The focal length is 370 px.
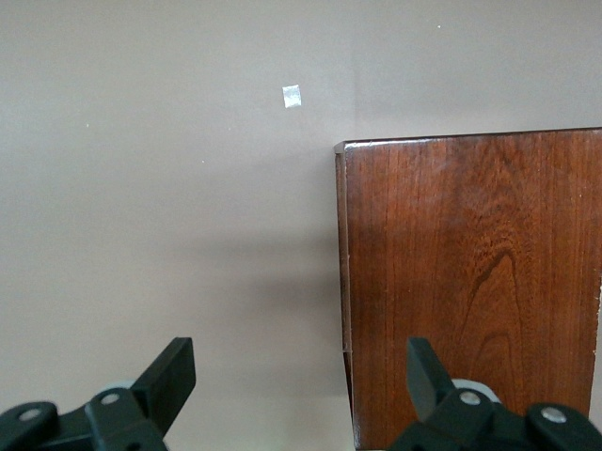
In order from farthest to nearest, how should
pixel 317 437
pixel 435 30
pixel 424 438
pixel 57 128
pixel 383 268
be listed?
pixel 317 437 → pixel 57 128 → pixel 435 30 → pixel 383 268 → pixel 424 438

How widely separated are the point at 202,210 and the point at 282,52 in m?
0.265

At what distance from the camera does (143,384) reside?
0.120 metres

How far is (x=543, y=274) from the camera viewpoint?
364mm

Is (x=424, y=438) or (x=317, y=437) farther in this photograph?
(x=317, y=437)

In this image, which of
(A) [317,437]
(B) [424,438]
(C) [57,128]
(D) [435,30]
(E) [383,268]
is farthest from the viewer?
(A) [317,437]

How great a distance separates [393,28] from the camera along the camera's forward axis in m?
0.513

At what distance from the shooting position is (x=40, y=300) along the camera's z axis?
0.608 meters

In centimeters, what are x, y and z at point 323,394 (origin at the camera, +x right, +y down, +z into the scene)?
(3.3, 28.6, 62.9)

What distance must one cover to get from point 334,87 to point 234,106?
0.490ft

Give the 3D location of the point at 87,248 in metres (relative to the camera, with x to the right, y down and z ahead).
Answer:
(-0.353, 0.031, 0.588)

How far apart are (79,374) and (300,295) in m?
0.417

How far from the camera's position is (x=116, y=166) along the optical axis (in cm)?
56.1

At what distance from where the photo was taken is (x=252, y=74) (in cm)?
52.9

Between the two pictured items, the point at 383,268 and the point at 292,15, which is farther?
the point at 292,15

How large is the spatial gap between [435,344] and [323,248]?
24.2cm

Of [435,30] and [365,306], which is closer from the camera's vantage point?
[365,306]

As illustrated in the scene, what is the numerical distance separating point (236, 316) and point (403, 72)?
1.502 ft

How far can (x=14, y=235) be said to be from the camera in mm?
587

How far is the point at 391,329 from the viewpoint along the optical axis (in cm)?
38.0

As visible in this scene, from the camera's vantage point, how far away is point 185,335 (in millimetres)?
613

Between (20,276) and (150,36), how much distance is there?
0.445 metres

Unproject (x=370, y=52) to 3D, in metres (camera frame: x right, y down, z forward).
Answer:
(0.095, -0.255, 0.520)
